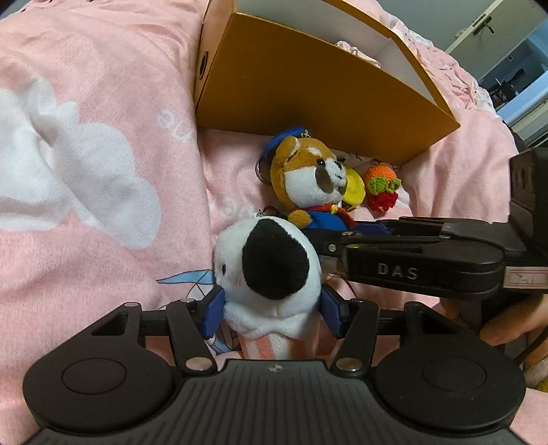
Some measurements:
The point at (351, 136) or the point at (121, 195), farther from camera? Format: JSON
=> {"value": "point at (351, 136)"}
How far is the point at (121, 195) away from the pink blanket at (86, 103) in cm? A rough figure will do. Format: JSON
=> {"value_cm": 6}
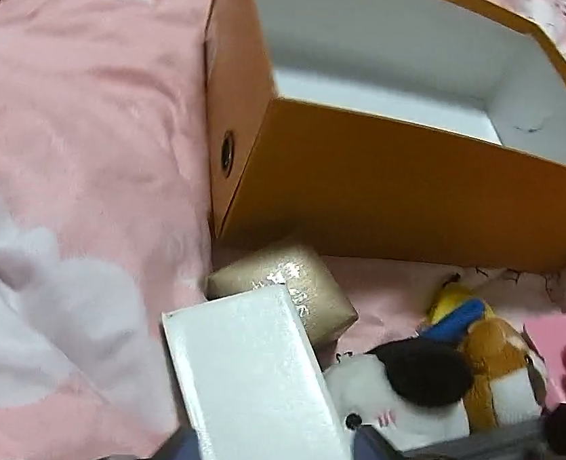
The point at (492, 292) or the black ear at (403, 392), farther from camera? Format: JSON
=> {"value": "point at (492, 292)"}
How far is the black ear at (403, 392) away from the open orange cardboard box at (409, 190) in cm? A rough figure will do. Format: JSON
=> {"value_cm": 11}
